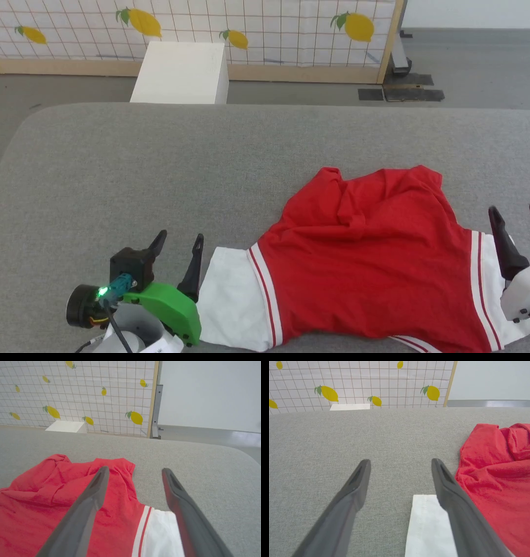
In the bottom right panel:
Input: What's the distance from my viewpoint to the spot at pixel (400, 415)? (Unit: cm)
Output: 38.6 centimetres
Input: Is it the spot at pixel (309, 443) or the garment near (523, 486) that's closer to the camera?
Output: The garment near (523, 486)
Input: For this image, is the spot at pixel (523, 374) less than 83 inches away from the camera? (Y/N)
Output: Y
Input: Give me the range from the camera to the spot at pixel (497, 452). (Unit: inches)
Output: 9.6 inches
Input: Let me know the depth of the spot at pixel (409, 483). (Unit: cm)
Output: 22.9 centimetres
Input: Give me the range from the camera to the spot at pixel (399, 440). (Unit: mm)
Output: 299 millimetres
